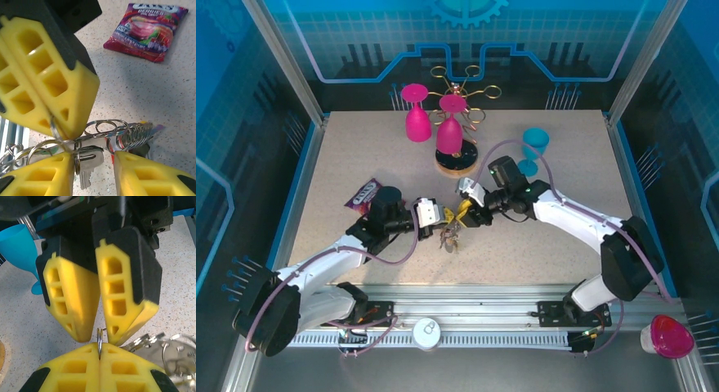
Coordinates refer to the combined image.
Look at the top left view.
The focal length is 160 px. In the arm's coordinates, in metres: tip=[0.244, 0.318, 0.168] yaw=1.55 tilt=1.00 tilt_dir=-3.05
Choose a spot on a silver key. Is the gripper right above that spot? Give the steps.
Silver key: at (92, 165)
Going straight down, the gripper lands at: (97, 162)
Offset right in the image ≈ -0.004 m
Offset up in the image ≈ -0.001 m
Image right, in the arm's axes = (cos(yaw), sin(yaw)) = (cos(1.55), sin(1.55)) = (0.021, 1.000)
Image up, in the arm's axes = (-sin(yaw), cos(yaw)) = (-1.000, 0.021)
Move = offset right × image right + offset up × image up = -0.004 × (0.021, 1.000) + (-0.001) × (-1.000, 0.021) = (0.001, -0.004) m
Target = tip + move = (0.244, 0.318) + (0.001, -0.004) = (0.245, 0.314) m
Distance to move = √(0.001² + (-0.004)²) = 0.004 m
Lined up (within 0.02 m)? 0.004 < 0.02, so yes
